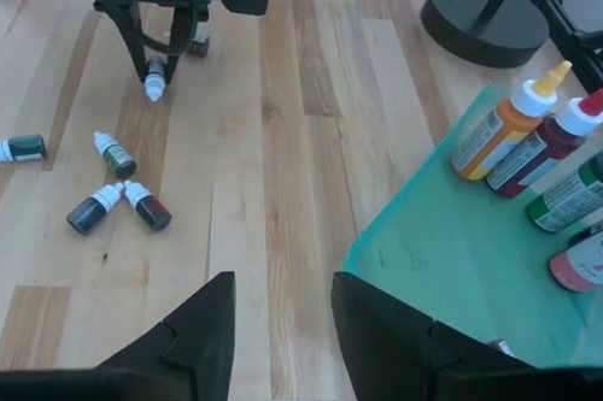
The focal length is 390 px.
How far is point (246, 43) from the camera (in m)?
0.439
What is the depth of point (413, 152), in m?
0.385
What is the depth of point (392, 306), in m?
0.081
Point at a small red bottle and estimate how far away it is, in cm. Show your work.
Location: (566, 127)
Edge pixels: (544, 120), (571, 152)
Size in the image = sqrt((571 - 544)^2 + (152 - 120)^2) = 42 px
Real size ≈ 3.3 cm
Distance = focal length * real size / size in the image = 390 * 3.3 / 42 = 30.6 cm
